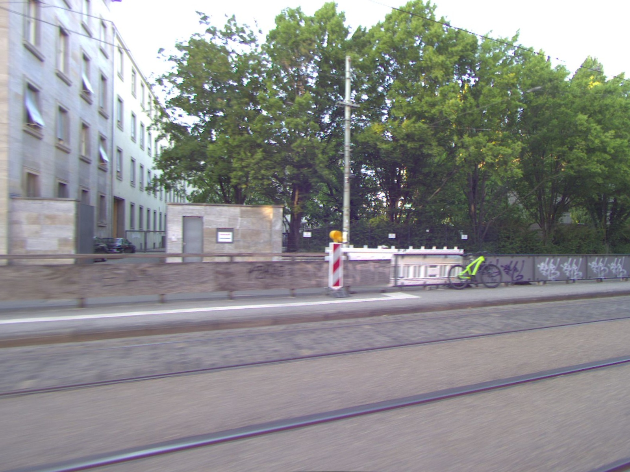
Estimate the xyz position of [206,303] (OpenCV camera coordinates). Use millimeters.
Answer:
(-2157, 1295, 7888)

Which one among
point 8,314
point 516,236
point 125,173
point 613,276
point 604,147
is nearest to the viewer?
point 8,314

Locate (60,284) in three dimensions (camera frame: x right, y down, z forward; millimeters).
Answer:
(-4765, 882, 7560)

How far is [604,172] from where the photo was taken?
22.9m

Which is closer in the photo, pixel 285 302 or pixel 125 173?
pixel 285 302

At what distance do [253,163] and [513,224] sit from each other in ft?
58.0

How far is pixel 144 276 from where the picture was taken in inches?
318

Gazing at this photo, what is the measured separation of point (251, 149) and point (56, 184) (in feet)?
39.8

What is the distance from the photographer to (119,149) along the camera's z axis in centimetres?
3470

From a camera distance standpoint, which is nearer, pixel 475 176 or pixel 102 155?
pixel 475 176

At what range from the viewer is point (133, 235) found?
39.4m

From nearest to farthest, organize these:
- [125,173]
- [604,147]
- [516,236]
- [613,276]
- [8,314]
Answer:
[8,314], [613,276], [604,147], [516,236], [125,173]

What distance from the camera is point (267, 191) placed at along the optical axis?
21955 millimetres

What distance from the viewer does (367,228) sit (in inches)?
875

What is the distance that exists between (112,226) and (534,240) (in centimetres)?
3436

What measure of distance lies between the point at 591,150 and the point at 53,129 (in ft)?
98.4

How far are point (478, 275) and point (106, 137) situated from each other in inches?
1201

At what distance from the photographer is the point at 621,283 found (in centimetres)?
1115

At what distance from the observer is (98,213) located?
30001mm

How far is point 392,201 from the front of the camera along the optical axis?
80.3 feet

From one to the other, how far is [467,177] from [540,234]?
7491 millimetres

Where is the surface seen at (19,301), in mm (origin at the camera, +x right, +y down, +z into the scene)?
(-6590, 1418, 9022)

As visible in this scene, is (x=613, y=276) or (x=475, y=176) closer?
(x=613, y=276)
